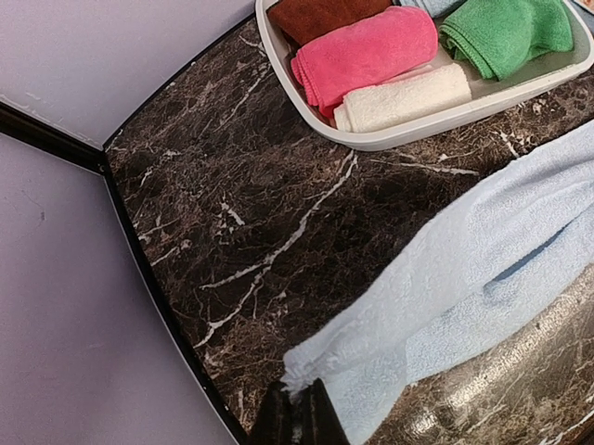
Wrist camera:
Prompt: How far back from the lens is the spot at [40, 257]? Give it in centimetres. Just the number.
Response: 28.0

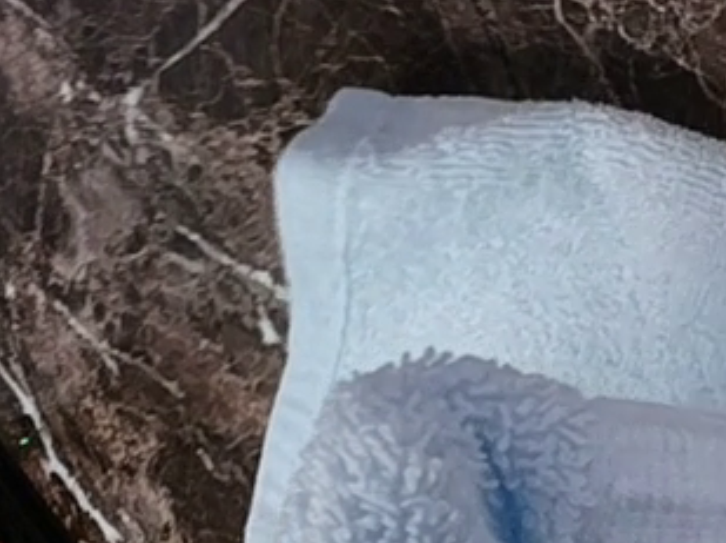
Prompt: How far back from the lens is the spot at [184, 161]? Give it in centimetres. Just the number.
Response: 23.8

